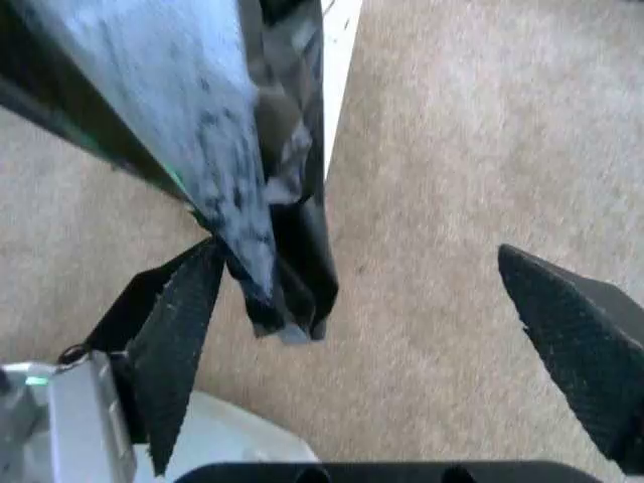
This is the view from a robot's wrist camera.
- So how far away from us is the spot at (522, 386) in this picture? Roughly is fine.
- 37 cm.
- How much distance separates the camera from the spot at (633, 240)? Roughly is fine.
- 42 cm.
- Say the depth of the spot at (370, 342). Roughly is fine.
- 38 cm.
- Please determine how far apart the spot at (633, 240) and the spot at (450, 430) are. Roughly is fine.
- 32 cm.
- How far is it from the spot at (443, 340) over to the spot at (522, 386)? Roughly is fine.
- 10 cm.
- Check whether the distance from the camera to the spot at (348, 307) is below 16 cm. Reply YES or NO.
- NO.
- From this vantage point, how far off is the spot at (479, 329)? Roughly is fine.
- 38 cm.
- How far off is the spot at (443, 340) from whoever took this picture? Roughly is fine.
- 38 cm.
